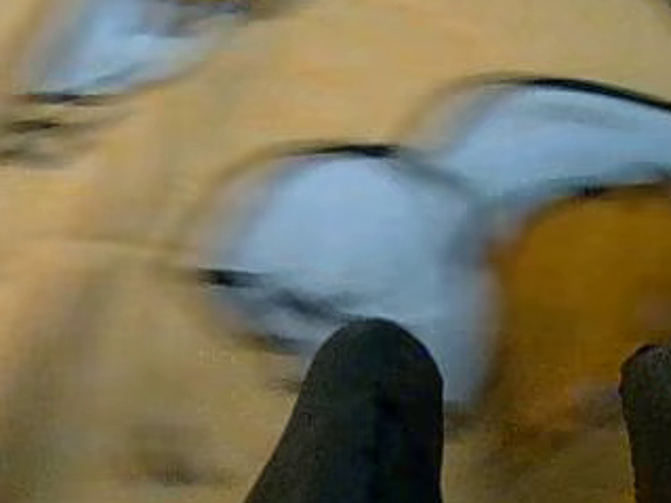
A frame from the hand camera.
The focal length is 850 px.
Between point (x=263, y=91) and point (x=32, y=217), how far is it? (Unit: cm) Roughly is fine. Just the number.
8
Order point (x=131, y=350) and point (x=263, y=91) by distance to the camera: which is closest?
point (x=131, y=350)
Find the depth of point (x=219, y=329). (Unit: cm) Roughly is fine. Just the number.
24
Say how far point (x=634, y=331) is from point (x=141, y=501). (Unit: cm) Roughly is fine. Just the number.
16
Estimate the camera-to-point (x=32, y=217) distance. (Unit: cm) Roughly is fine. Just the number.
25
